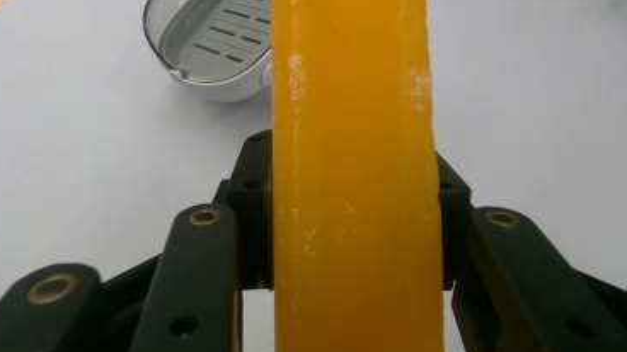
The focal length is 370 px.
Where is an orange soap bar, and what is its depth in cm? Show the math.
Pixel: (356, 216)
Edges: (274, 171), (436, 168)
Size in the image = sqrt((436 - 274)^2 + (171 - 168)^2) = 162 px
Real size: about 3.4 cm
Depth = focal length * real size / size in the image = 370 * 3.4 / 162 = 7.8 cm
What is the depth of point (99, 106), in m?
0.267
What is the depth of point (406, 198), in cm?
7.5
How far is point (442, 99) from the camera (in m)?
0.253
